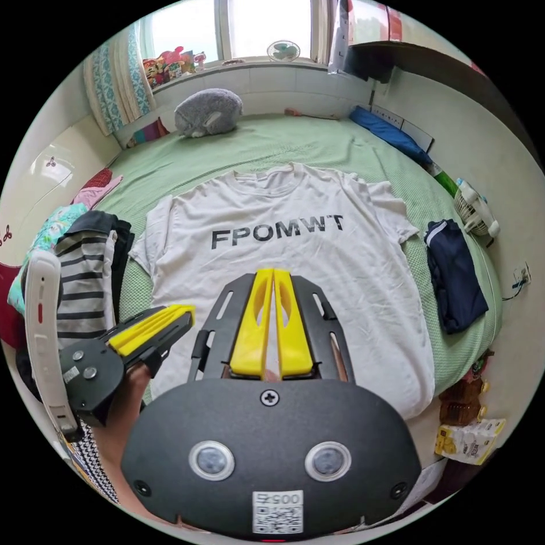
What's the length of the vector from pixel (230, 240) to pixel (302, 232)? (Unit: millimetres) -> 139 millimeters.
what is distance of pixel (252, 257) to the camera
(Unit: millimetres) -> 286 millimeters.
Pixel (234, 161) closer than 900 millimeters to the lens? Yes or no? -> Yes.
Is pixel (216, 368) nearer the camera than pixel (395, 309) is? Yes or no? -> Yes.
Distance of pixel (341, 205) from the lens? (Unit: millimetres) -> 320 millimeters.
